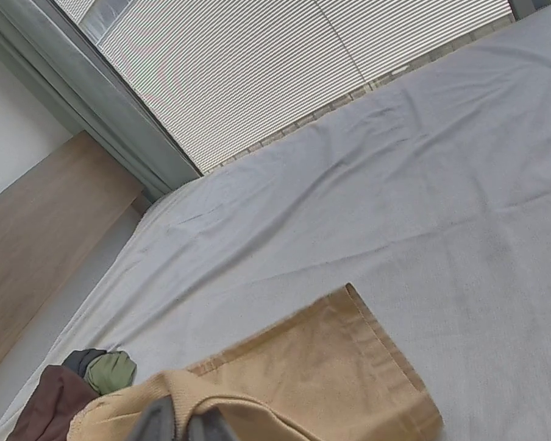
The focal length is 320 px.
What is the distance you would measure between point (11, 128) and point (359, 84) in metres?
1.34

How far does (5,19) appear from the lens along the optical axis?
837 mm

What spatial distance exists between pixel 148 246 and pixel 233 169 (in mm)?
402

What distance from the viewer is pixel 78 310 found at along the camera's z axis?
857 millimetres

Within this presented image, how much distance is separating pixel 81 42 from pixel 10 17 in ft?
1.06

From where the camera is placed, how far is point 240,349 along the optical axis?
1.367ft

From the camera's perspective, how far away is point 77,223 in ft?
3.41

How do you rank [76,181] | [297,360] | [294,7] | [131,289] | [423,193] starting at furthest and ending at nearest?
1. [76,181]
2. [294,7]
3. [131,289]
4. [423,193]
5. [297,360]

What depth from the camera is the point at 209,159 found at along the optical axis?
51.60 inches

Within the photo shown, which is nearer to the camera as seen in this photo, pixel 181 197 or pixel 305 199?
pixel 305 199

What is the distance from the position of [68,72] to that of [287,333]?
124.0 centimetres

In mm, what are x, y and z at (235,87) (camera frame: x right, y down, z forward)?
(-129, -489, 1119)

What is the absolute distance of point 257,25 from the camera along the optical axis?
98.0cm

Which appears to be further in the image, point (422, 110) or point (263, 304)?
point (422, 110)

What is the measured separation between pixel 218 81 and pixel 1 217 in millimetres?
925

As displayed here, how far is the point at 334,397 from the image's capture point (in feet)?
1.00

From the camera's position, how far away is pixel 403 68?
38.72 inches

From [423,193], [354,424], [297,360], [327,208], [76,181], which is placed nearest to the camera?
[354,424]

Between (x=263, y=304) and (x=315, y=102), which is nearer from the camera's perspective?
(x=263, y=304)

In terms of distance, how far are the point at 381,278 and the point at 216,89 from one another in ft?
3.23

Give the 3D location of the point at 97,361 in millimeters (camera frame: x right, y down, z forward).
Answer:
(-329, 276, 504)

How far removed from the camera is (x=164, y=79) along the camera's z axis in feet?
3.74

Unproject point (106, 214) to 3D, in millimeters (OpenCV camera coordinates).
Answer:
(-676, -29, 1156)
